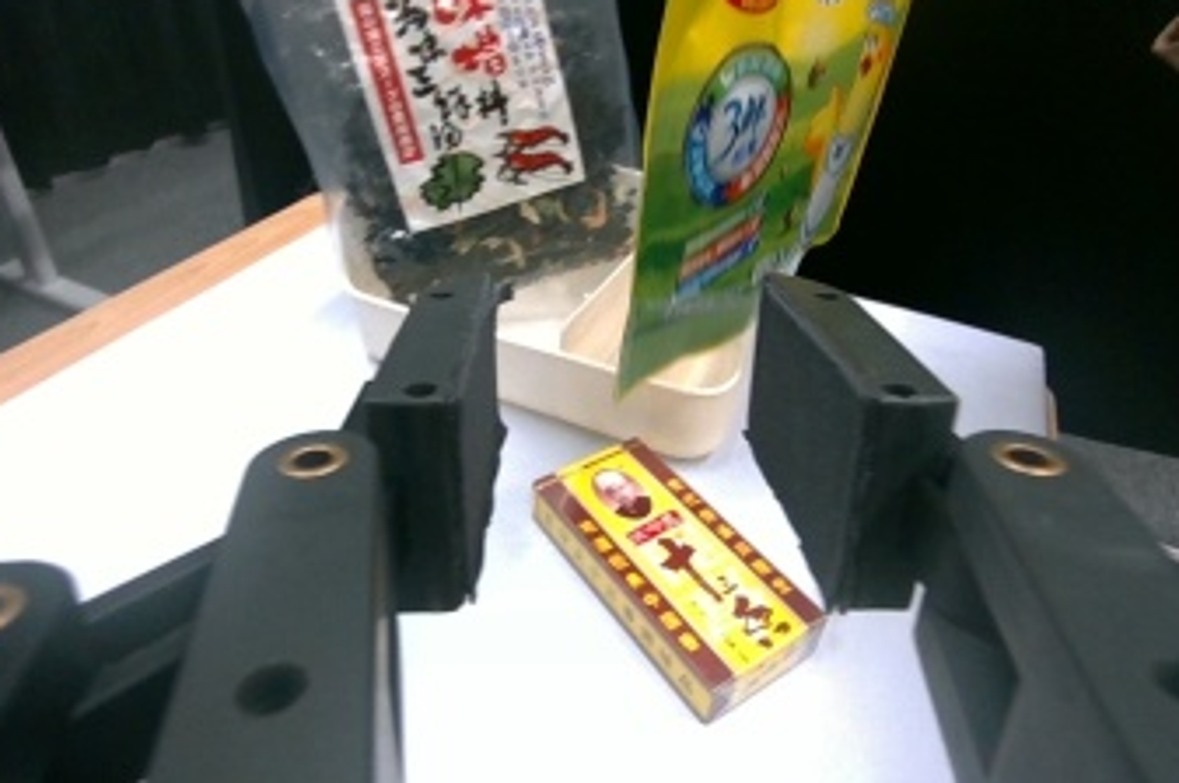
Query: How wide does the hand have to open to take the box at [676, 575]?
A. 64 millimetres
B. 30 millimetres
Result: A
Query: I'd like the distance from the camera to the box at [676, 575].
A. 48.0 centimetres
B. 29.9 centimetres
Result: B
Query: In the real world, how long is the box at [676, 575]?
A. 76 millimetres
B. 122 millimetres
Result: B
